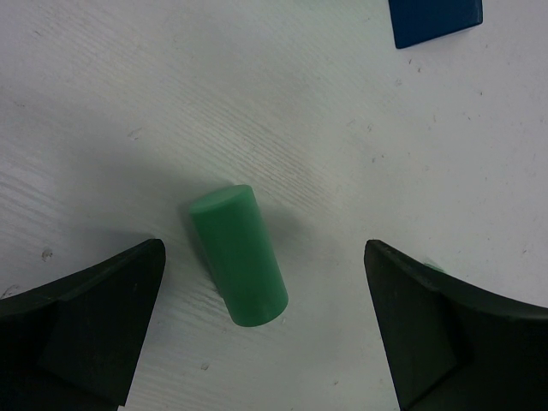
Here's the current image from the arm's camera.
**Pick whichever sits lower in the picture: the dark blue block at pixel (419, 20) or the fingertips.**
The fingertips.

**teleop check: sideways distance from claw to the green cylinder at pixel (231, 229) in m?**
0.011 meters to the left.

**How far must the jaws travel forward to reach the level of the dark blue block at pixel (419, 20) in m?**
0.106 meters.

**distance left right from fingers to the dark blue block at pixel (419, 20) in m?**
0.082 meters to the right.

